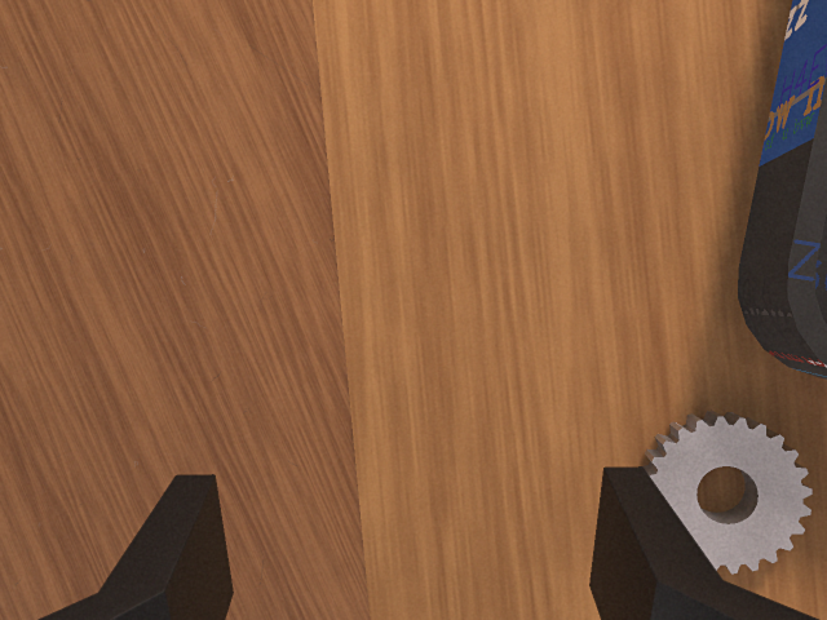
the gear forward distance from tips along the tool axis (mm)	50
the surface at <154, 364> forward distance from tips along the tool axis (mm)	95
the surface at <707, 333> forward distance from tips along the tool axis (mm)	76
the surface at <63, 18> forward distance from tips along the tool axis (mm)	138
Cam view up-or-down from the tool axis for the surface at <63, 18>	up
